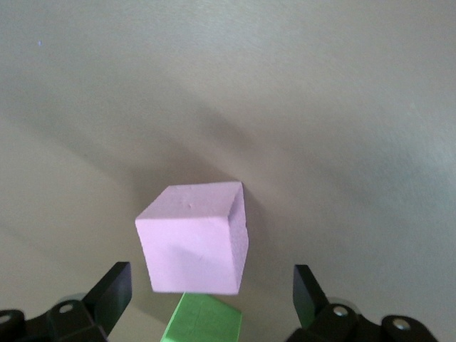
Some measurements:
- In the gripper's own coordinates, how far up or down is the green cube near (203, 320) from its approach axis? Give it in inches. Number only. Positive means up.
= -3
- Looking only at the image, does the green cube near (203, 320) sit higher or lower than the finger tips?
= lower
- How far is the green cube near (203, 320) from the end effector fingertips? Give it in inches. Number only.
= 4
